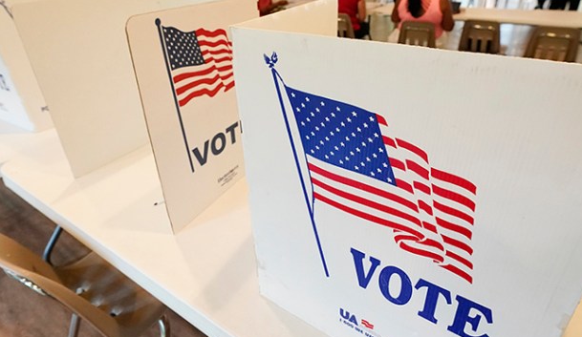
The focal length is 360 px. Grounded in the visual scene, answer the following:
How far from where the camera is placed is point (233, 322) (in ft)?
2.44

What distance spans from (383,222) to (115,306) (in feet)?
3.47

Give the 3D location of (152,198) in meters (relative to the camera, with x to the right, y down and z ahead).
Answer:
(-0.42, 0.09, 1.10)

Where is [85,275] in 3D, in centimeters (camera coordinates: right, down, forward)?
(-75, 39, 134)

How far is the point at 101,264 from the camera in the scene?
54.4 inches

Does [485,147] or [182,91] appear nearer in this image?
[485,147]

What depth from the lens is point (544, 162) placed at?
0.36 meters

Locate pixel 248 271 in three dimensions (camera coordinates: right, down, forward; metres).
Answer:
(-0.10, 0.24, 0.85)

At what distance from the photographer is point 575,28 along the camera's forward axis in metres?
2.74

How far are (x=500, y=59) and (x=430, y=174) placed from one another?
0.51 ft

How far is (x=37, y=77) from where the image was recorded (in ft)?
3.18

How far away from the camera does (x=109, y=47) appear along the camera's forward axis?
3.78 ft

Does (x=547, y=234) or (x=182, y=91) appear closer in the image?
(x=547, y=234)

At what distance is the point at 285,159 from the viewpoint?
1.88ft

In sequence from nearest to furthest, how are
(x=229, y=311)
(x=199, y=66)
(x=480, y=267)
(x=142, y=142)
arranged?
(x=480, y=267), (x=229, y=311), (x=199, y=66), (x=142, y=142)

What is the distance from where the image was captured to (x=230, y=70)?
3.36ft

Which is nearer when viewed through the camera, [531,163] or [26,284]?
[531,163]

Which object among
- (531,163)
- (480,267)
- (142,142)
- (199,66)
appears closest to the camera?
(531,163)

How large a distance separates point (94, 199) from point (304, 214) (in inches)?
31.3

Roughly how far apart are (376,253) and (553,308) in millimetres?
220

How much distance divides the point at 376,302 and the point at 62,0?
1120 mm

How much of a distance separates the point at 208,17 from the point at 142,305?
0.93 meters

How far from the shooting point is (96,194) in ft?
3.65
